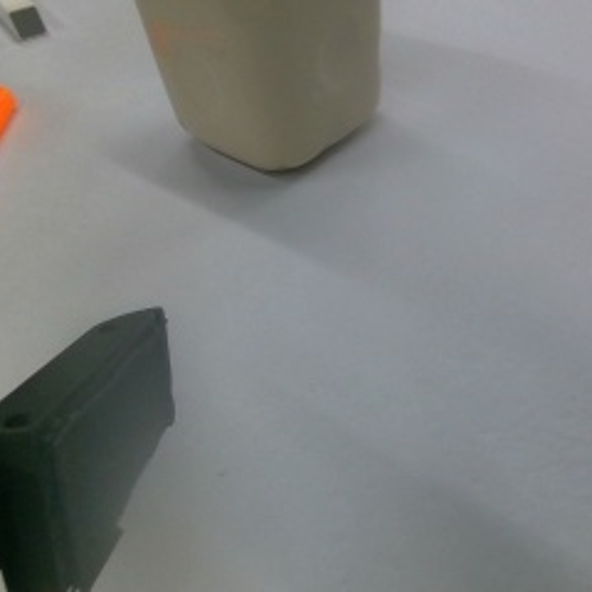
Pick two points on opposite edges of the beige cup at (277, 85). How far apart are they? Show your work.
Real size ≈ 9.3 cm
Edges: (166, 85), (378, 85)
Size in the image = 378 − 166 = 212 px
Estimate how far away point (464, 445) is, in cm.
15.2
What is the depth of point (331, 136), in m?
0.238
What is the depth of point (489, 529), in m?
0.136
